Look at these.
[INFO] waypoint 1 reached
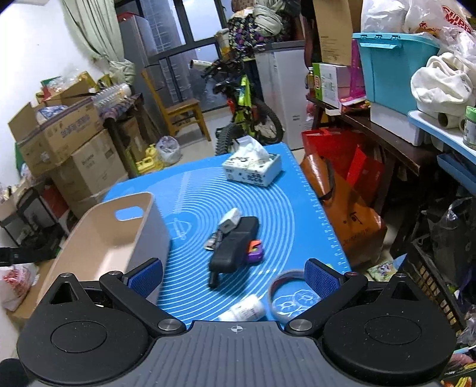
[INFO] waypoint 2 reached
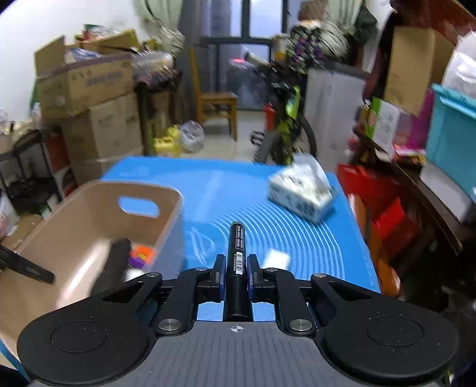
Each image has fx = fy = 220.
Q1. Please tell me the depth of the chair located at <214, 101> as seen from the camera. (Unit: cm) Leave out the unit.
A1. 185.0

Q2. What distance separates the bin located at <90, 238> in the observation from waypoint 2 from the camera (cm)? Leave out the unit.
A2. 34.1

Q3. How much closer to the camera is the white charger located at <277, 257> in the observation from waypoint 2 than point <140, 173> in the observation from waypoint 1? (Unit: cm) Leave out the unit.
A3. 124.1

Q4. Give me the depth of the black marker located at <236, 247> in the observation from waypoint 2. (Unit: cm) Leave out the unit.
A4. 13.6

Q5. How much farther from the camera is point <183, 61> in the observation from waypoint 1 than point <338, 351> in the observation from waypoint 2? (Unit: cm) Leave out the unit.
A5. 256.5

